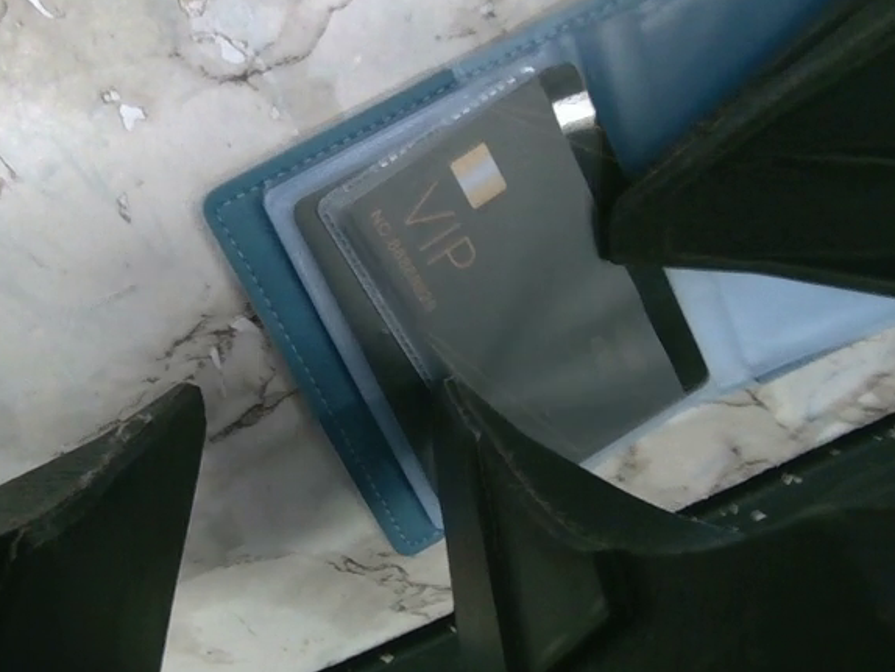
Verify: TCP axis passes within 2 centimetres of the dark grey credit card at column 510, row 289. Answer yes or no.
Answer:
No.
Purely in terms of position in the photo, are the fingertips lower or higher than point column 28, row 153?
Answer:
Lower.
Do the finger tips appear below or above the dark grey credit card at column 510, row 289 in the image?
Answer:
Below.
